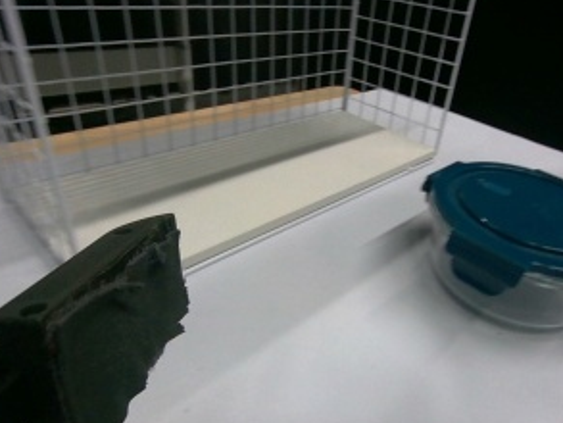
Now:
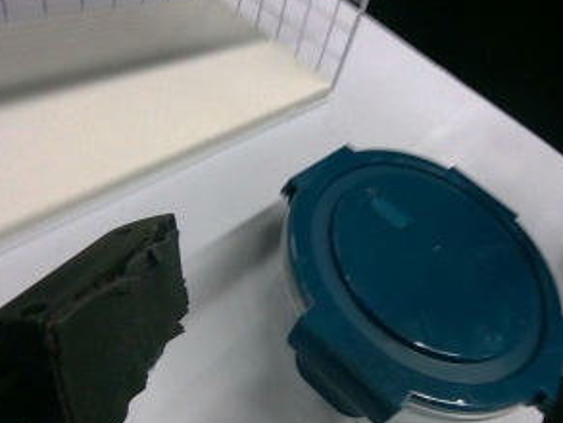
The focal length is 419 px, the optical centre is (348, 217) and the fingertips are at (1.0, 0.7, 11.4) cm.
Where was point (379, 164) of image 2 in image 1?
[482, 169]
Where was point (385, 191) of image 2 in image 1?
[490, 179]
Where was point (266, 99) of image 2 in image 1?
[391, 160]
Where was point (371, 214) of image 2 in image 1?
[484, 189]
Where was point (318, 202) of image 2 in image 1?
[447, 186]
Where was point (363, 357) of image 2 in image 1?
[496, 246]
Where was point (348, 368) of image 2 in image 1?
[487, 250]
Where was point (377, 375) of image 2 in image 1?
[506, 252]
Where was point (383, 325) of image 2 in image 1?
[505, 236]
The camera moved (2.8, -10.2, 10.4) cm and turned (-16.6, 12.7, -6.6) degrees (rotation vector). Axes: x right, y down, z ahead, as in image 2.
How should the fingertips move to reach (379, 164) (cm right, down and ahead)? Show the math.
Match in image 1: (482, 169)
Lens distortion: small
Corrected for the turn = (482, 169) rotated by (16.6, -12.7, 6.6) degrees = (402, 55)
Disparity in y = 55 - 164 = -109 px
Pixels from centre = 55 - 217 = -162 px
Depth = (focal length · move down - pixels from centre · move ahead) / disparity = (419 · (-10.2) - (-162) · 10.4) / (-109) = (-4273.8 - (-1684.8)) / (-109) = -2589 / (-109) = 23.8 cm
Right of the camera = (x - centre x) · depth / focal length = (379 - 348) · 23.8 / 419 = 1.8 cm
Down from the camera = (y - centre y) · depth / focal length = (164 - 217) · 23.8 / 419 = -3.0 cm
Offset = (right, down, depth) - fingertips = (1.8, -3.0, 23.8) - (1.0, 0.7, 11.4) = (0.8, -3.7, 12.4) cm
Is that point where the fingertips would close? no
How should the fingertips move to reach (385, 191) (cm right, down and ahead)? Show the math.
Match in image 1: (490, 179)
Lens distortion: small
Corrected for the turn = (490, 179) rotated by (16.6, -12.7, 6.6) degrees = (408, 67)
Disparity in y = 67 - 191 = -124 px
Pixels from centre = 67 - 217 = -150 px
Depth = (focal length · move down - pixels from centre · move ahead) / disparity = (419 · (-10.2) - (-150) · 10.4) / (-124) = (-4273.8 - (-1560)) / (-124) = -2713.8 / (-124) = 21.9 cm
Right of the camera = (x - centre x) · depth / focal length = (385 - 348) · 21.9 / 419 = 1.9 cm
Down from the camera = (y - centre y) · depth / focal length = (191 - 217) · 21.9 / 419 = -1.4 cm
Offset = (right, down, depth) - fingertips = (1.9, -1.4, 21.9) - (1.0, 0.7, 11.4) = (0.9, -2.1, 10.5) cm
Is that point where the fingertips would close? no
